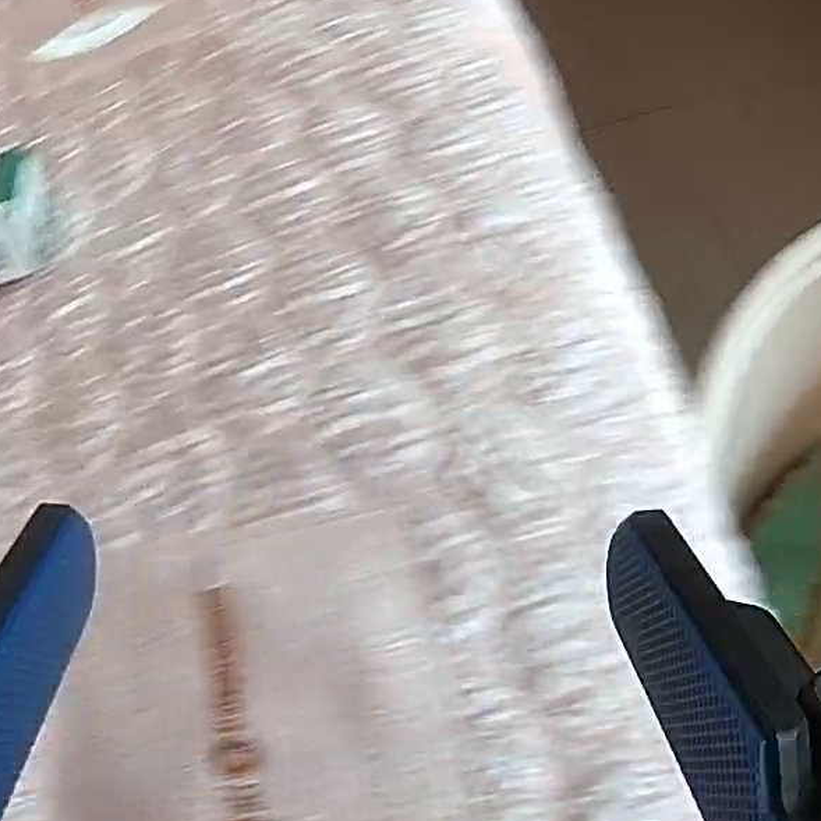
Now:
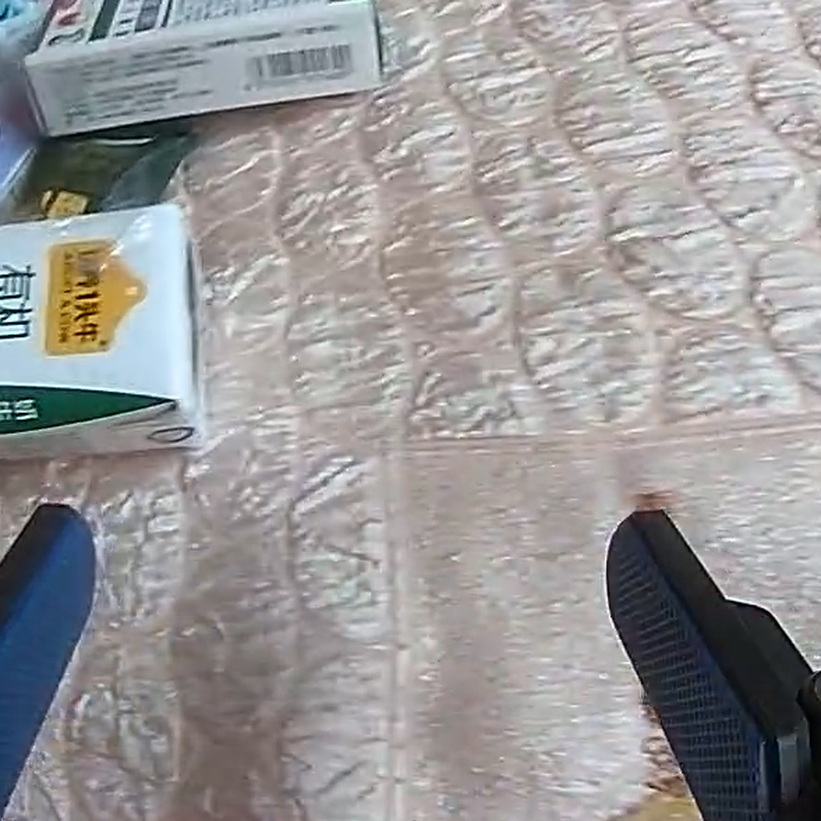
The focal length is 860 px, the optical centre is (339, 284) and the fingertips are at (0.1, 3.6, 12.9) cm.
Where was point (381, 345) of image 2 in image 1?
[29, 488]
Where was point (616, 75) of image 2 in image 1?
[226, 224]
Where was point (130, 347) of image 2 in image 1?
out of view
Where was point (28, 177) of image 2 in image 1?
out of view
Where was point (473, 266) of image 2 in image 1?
[95, 415]
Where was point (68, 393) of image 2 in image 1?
out of view
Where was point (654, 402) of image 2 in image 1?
[222, 511]
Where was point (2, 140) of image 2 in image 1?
out of view
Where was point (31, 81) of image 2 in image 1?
out of view
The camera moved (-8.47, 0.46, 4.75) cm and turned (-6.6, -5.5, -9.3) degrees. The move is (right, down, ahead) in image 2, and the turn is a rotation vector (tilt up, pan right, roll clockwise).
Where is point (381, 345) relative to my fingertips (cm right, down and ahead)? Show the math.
In image 1: (29, 488)
Lens distortion: too large to triangulate
Depth by eye: about 20.2 cm
Right of the camera = (x - centre x) * depth / focal length = (381 - 339) * 20.2 / 860 = 1.0 cm
Down from the camera = (y - centre y) * depth / focal length = (345 - 284) * 20.2 / 860 = 1.4 cm
Offset = (right, down, depth) - fingertips = (1.0, 1.4, 20.2) - (0.1, 3.6, 12.9) = (0.9, -2.2, 7.3) cm
Between the fingers? no
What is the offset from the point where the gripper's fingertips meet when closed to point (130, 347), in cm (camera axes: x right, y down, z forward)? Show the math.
In image 1: out of view, so can't triangulate
Depth by eye: about 17.3 cm
Right of the camera = (x - centre x) * depth / focal length = (130 - 339) * 17.3 / 860 = -4.2 cm
Down from the camera = (y - centre y) * depth / focal length = (347 - 284) * 17.3 / 860 = 1.3 cm
Offset = (right, down, depth) - fingertips = (-4.2, 1.3, 17.3) - (0.1, 3.6, 12.9) = (-4.3, -2.3, 4.4) cm
Between the fingers? no
